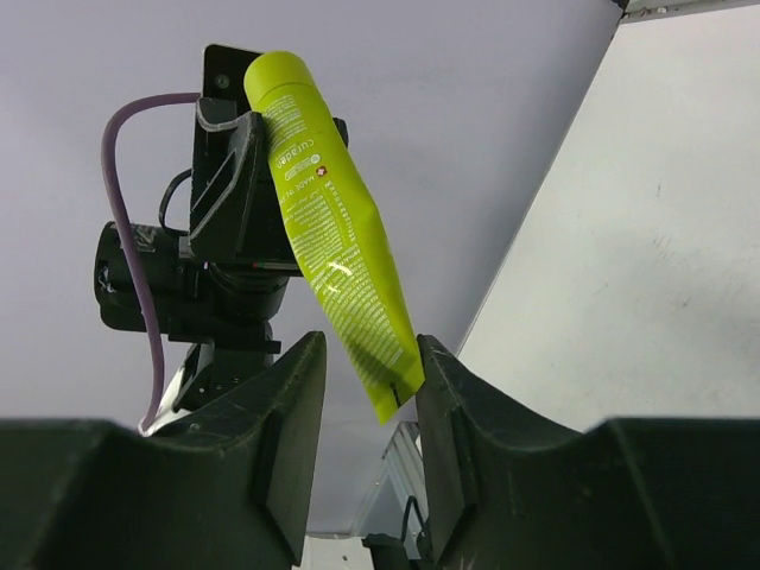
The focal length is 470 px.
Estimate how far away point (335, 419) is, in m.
0.828
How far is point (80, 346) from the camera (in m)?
0.671
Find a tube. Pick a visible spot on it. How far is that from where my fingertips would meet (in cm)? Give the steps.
Where the fingertips would meet: pixel (368, 342), depth ≈ 14.9 cm
Tube: pixel (334, 225), depth ≈ 15.1 cm
Ahead = object depth - fingertip depth = 15.1 - 14.9 = 0.2 cm
Right of the fingertips ≈ -1.1 cm
Down from the fingertips ≈ -3.8 cm
Straight-line distance = √(ahead² + right² + down²) = √(0.2² + (-1.1)² + (-3.8)²) = 4.0 cm
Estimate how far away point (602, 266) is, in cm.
53.9
